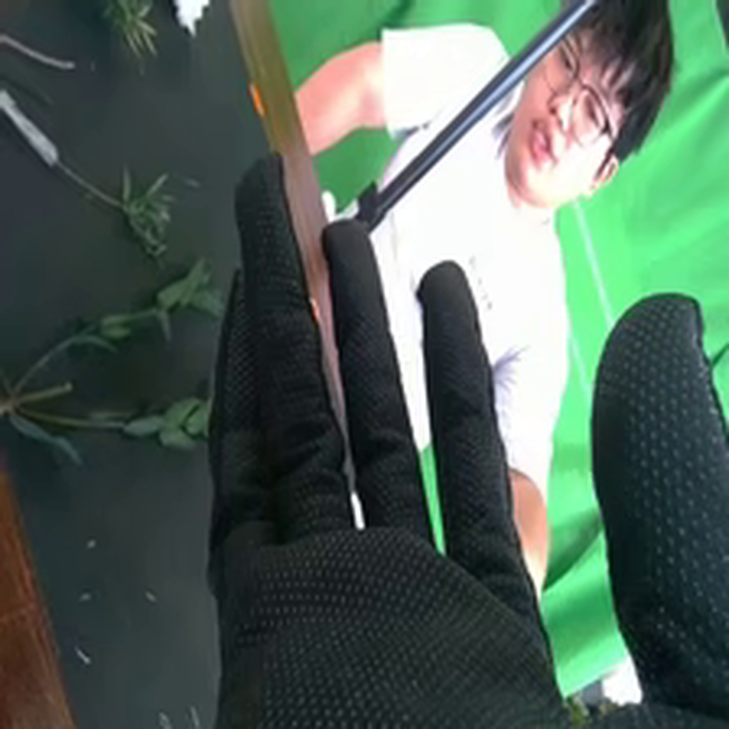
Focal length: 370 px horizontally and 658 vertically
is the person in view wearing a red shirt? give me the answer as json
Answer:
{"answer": "no"}
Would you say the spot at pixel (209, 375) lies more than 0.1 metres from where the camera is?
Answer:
yes
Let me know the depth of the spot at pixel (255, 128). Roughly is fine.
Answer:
0.38 metres
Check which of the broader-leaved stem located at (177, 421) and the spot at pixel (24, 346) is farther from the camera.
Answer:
the broader-leaved stem located at (177, 421)
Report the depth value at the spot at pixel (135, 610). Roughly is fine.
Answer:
0.16 metres
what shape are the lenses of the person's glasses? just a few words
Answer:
roughly round
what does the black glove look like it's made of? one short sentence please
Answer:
it looks like black fabric with a dotted texture.
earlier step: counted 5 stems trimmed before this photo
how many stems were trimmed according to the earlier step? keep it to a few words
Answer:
5 stems
